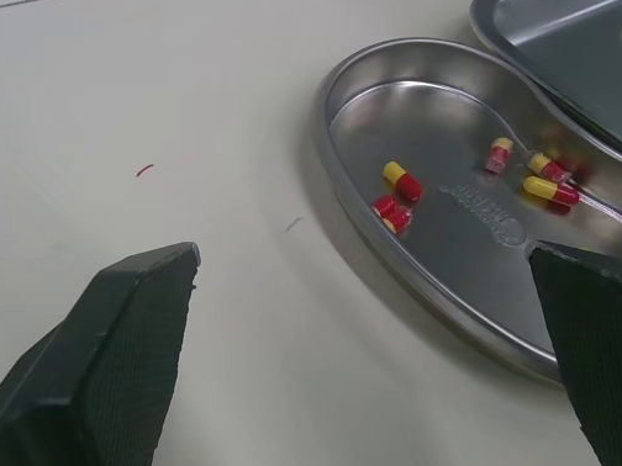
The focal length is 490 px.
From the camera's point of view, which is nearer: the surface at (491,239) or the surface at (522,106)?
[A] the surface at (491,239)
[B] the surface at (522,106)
[A] the surface at (491,239)
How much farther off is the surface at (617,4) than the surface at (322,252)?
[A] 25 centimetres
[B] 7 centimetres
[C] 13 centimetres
[C] 13 centimetres
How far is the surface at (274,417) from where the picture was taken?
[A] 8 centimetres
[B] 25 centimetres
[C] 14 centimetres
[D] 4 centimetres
[C] 14 centimetres
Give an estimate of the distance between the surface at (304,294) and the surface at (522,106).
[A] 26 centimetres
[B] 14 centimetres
[B] 14 centimetres
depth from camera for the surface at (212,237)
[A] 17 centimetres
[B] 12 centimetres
[A] 17 centimetres
